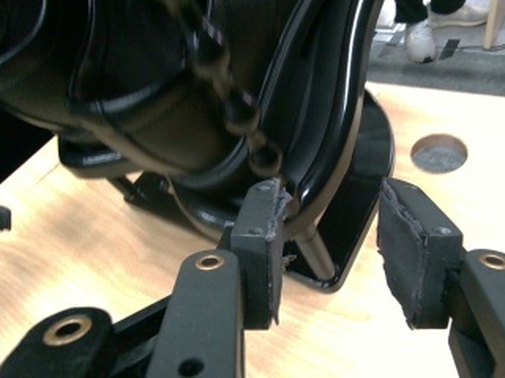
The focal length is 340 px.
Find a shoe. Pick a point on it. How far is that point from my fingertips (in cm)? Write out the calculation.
Where the fingertips would meet: at (330, 208), depth ≈ 11.2 cm
Shoe: at (418, 43), depth ≈ 142.0 cm
Forward = object depth - fingertip depth = 142.0 - 11.2 = 130.8 cm
Right of the fingertips ≈ 47.0 cm
Down from the fingertips ≈ -61.2 cm
Straight-line distance = sqrt(forward^2 + right^2 + down^2) = sqrt(130.8^2 + 47.0^2 + (-61.2)^2) = 151.9 cm
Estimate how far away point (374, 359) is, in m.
0.229
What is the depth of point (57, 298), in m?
0.336
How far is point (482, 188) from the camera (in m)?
0.283
